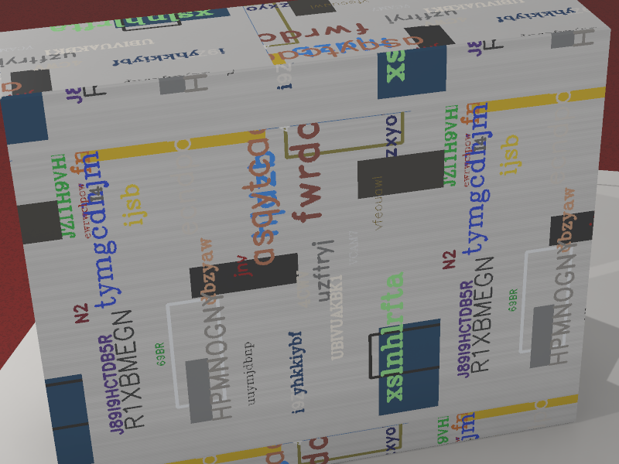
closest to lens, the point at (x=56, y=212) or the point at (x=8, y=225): point at (x=56, y=212)
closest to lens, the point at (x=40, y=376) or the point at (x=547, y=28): point at (x=547, y=28)
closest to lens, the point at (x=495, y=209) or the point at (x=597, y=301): point at (x=495, y=209)
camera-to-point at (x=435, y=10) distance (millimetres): 459
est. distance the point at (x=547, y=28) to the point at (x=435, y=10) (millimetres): 41
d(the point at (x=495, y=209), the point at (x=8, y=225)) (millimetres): 984
